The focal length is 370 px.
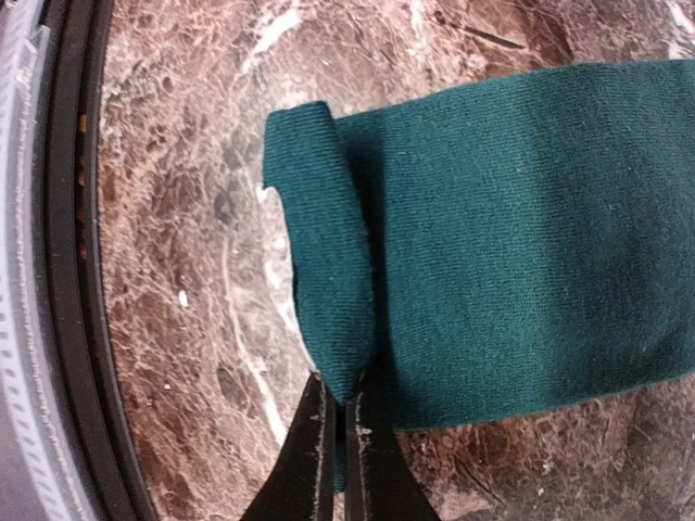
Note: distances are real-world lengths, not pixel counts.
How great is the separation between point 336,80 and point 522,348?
8.4 centimetres

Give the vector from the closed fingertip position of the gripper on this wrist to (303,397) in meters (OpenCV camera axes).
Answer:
(-0.007, -0.004, -0.013)

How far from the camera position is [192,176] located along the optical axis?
0.110 metres

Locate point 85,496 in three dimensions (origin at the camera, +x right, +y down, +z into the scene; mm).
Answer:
(-136, 127, 141)

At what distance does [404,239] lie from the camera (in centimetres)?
8.4

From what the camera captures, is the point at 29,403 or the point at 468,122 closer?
the point at 468,122

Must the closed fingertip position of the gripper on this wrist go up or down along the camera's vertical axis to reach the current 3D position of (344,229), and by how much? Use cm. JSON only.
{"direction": "up", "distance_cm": 3.7}

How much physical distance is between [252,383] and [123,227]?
73mm

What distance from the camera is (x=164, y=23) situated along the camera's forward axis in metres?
0.113

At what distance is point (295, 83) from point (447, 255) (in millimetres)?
65

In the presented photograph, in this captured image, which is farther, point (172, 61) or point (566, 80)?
point (172, 61)

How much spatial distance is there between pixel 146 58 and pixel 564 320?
0.161 meters

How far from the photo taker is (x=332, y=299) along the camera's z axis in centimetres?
7.8

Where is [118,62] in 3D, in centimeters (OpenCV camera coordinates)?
(-9.0, -8.2, 12.0)

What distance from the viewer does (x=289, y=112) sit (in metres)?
0.072

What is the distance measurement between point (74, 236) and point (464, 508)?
176 mm

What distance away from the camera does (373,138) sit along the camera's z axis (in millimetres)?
86

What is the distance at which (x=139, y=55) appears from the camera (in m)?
0.117

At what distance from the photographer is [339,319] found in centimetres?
7.7

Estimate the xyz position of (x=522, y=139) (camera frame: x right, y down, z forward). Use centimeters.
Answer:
(4.2, -2.8, 7.4)

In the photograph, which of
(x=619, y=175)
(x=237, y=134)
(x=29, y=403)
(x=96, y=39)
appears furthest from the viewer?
(x=29, y=403)

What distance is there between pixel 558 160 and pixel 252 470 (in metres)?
0.127

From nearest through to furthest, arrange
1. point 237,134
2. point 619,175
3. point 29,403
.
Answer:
point 619,175 < point 237,134 < point 29,403

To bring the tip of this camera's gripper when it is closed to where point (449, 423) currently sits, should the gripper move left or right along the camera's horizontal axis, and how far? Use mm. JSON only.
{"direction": "right", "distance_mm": 27}

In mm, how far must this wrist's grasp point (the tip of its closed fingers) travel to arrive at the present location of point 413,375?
18

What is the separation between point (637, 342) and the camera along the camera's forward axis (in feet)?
0.223
